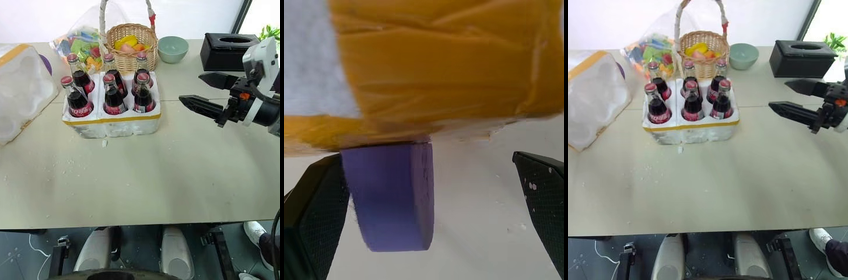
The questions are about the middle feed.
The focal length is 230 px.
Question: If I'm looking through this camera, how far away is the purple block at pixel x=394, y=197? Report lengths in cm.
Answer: About 6.8 centimetres from the camera.

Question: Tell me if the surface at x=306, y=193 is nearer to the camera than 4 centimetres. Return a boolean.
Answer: False

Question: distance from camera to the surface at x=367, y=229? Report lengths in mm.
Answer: Looks like 67 millimetres.

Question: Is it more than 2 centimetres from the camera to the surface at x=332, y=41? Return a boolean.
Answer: True

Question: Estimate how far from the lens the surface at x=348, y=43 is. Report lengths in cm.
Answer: 3.9 centimetres.

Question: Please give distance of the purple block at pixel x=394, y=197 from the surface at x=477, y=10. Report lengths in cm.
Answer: Straight line: 5.2 centimetres.

